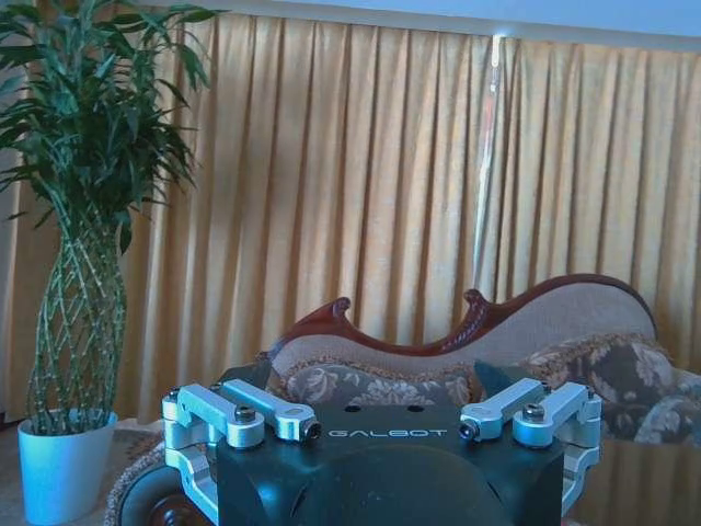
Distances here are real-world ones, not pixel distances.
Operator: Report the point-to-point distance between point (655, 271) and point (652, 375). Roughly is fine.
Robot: 4ft
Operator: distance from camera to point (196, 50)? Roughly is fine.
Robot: 8ft
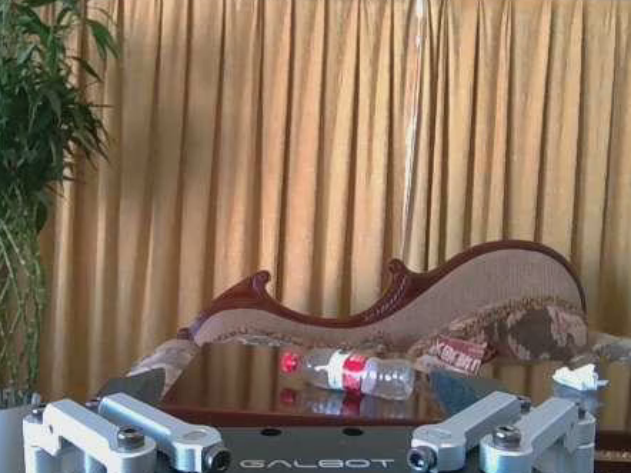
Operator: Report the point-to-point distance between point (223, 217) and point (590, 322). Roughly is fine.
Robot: 6ft
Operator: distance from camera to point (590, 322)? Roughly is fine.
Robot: 10ft
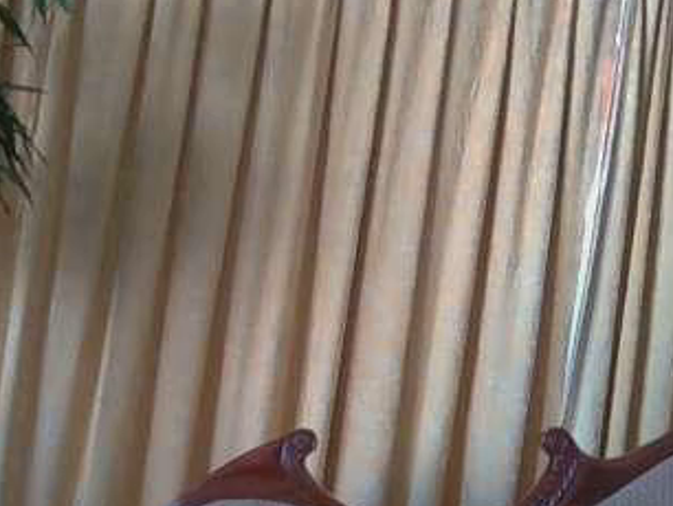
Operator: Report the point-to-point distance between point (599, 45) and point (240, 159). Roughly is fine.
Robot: 4ft
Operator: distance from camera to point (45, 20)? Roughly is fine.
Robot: 7ft
